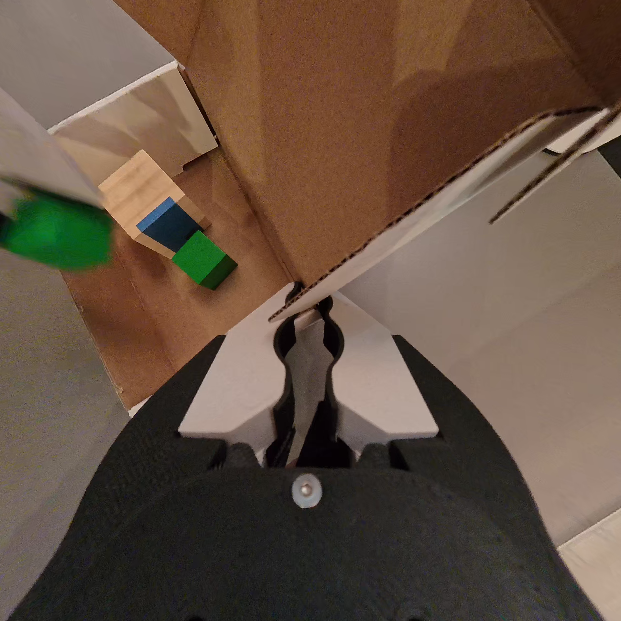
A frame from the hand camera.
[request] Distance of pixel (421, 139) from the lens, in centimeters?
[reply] 8
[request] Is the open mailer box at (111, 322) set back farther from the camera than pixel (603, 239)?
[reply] no
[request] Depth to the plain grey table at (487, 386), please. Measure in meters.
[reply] 0.17
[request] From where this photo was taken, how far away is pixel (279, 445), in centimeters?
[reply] 17
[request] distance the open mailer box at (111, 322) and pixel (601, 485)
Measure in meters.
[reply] 0.31
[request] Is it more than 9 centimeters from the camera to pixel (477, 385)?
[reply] yes
